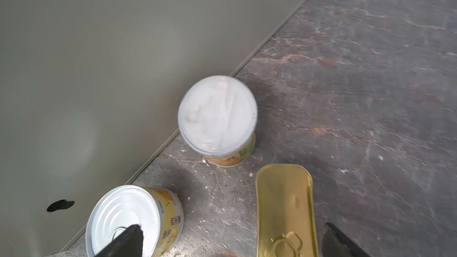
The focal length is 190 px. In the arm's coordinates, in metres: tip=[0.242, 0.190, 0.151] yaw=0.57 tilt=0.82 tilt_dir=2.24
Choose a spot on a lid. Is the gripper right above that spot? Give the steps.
Lid: pixel (218, 104)
Going straight down, the gripper lands at: (242, 217)
Error right in the picture ≈ -0.016 m
Error up in the picture ≈ 0.099 m
Picture right, in the arm's axes = (cos(yaw), sin(yaw)) = (cos(0.57), sin(0.57)) = (0.842, 0.540)
Picture up, in the arm's axes = (-sin(yaw), cos(yaw)) = (-0.540, 0.842)
Move = error right × picture right + error up × picture up = -0.016 × (0.842, 0.540) + 0.099 × (-0.540, 0.842) = (-0.067, 0.075) m
New position = tip + move = (0.242, 0.190) + (-0.067, 0.075) = (0.175, 0.265) m
Distance to move = √((-0.067)² + 0.075²) = 0.101 m
Lined up (within 0.02 m)? 0.101 ≥ 0.02, so no
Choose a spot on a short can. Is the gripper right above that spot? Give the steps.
Short can: pixel (132, 204)
Going straight down, the gripper lands at: (242, 217)
Error right in the picture ≈ -0.104 m
Error up in the picture ≈ 0.016 m
Picture right, in the arm's axes = (cos(yaw), sin(yaw)) = (cos(0.57), sin(0.57)) = (0.842, 0.540)
Picture up, in the arm's axes = (-sin(yaw), cos(yaw)) = (-0.540, 0.842)
Move = error right × picture right + error up × picture up = -0.104 × (0.842, 0.540) + 0.016 × (-0.540, 0.842) = (-0.096, -0.043) m
New position = tip + move = (0.242, 0.190) + (-0.096, -0.043) = (0.146, 0.147) m
Distance to move = √((-0.096)² + (-0.043)²) = 0.105 m
Lined up (within 0.02 m)? 0.105 ≥ 0.02, so no
